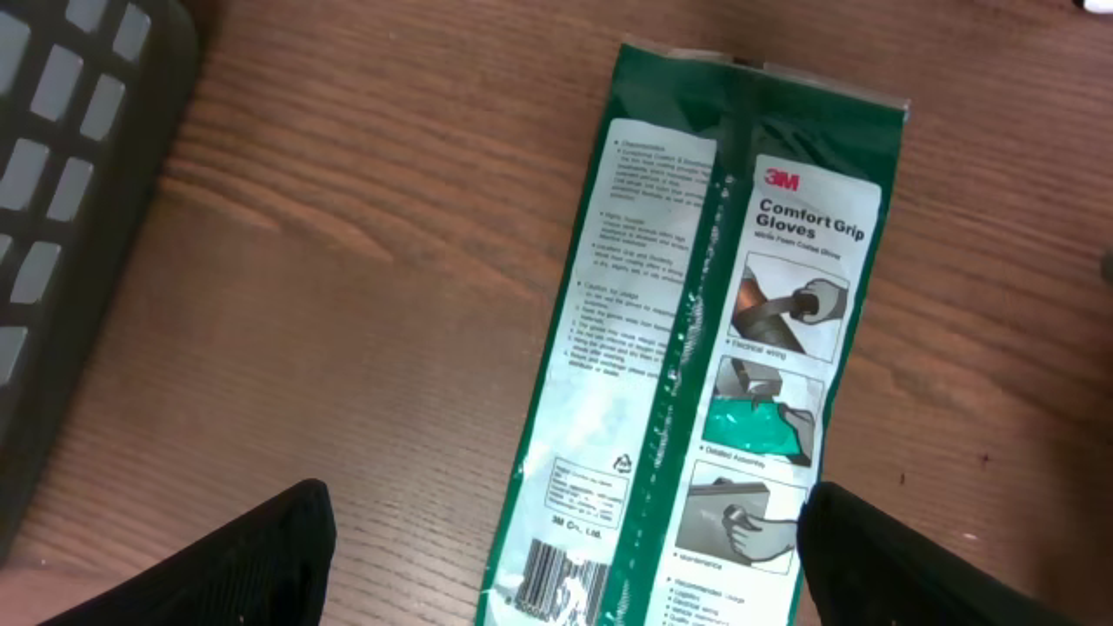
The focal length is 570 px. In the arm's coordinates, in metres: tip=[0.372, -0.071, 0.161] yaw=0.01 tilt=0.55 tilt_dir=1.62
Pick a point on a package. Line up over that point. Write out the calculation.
Package: at (739, 183)
Spot straight below the gripper: (566, 423)
Gap right in the image ~ 0.078 m
Gap up in the image ~ 0.108 m
Image right, in the arm's axes = (cos(yaw), sin(yaw)) = (cos(0.01), sin(0.01)) = (1.000, 0.010)
Image up, in the arm's axes = (-sin(yaw), cos(yaw)) = (-0.010, 1.000)
Move = gap right * image right + gap up * image up = 0.078 * (1.000, 0.010) + 0.108 * (-0.010, 1.000) = (0.077, 0.109) m
Target = tip + move = (0.372, -0.071) + (0.077, 0.109) = (0.449, 0.038) m
Distance to move = sqrt(0.077**2 + 0.109**2) = 0.133 m
Already lined up (within 0.02 m)? 0.133 >= 0.02, so no
